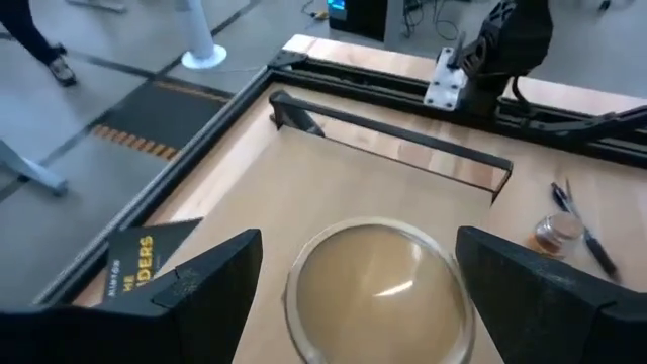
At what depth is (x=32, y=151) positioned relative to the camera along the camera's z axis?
5.611 ft

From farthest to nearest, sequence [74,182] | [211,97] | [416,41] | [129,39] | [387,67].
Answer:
1. [129,39]
2. [416,41]
3. [211,97]
4. [74,182]
5. [387,67]

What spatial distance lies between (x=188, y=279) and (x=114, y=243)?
1.226 feet

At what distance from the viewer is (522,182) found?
450mm

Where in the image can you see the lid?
(379,288)

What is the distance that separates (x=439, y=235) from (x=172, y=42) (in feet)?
9.087

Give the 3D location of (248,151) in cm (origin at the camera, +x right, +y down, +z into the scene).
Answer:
(-12.0, -5.2, 50.6)

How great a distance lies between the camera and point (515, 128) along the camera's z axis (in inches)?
19.44

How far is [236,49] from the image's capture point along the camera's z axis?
2.368m

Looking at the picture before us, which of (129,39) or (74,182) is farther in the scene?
(129,39)

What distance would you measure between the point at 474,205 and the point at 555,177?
28.8 centimetres

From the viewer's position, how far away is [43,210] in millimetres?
1453

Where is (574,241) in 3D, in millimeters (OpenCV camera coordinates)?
(259, 59, 337)

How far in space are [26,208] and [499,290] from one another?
1966mm

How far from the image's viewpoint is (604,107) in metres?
0.537

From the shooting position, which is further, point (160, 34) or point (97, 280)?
point (160, 34)

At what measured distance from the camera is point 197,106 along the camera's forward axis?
1918mm

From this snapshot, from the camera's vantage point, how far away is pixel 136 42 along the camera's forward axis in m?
2.466
